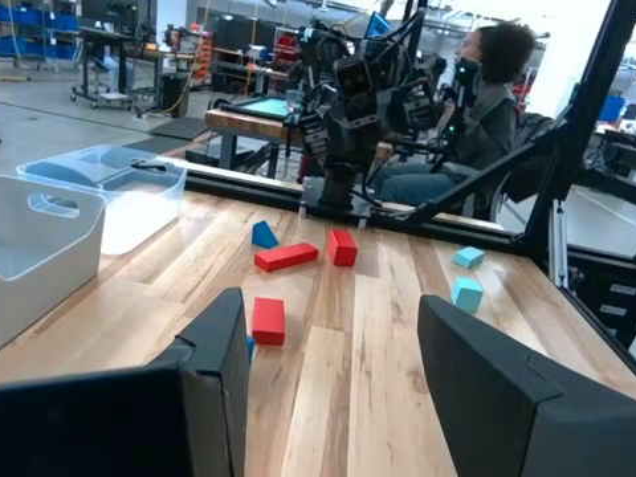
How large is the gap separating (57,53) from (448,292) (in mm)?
5617

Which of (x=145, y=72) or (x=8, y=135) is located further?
(x=145, y=72)

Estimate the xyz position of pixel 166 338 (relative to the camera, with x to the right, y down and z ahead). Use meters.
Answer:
(-0.136, 0.090, 0.386)

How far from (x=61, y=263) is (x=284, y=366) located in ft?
0.727

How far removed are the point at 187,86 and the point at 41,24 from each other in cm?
162.9

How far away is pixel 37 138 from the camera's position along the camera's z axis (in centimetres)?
351.5

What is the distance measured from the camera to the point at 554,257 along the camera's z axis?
2.297ft

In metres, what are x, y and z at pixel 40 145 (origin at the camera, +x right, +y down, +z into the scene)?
(-2.147, -0.723, 3.339)

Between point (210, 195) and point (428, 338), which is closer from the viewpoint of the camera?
point (428, 338)

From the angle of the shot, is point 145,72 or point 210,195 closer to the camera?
point 210,195

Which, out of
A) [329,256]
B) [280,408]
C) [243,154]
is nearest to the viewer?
[280,408]

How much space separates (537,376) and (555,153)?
0.747 metres

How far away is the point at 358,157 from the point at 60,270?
428mm

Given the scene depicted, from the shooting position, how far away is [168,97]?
451.4 cm

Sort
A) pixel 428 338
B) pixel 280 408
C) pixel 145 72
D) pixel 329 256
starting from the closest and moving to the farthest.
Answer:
1. pixel 428 338
2. pixel 280 408
3. pixel 329 256
4. pixel 145 72

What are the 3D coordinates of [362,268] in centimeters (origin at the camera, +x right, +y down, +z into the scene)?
(6.2, 4.2, 60.0)

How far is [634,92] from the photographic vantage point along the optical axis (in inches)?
145.57

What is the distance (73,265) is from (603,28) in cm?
76.7

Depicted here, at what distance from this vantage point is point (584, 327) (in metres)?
0.548

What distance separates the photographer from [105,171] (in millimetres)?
678

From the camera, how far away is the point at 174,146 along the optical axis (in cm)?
370.0

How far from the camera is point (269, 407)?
0.332 m

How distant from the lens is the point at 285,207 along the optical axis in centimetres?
77.4
